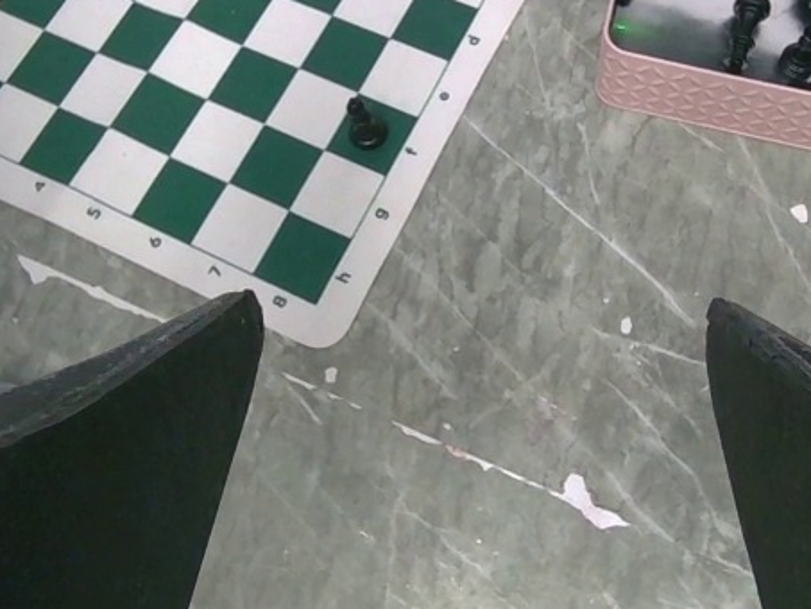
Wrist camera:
Operator: What's the distance from the claw tips to the tray at 758,86?
[1] 0.434 meters
[2] 0.257 meters
[3] 0.735 meters
Robot: [2]
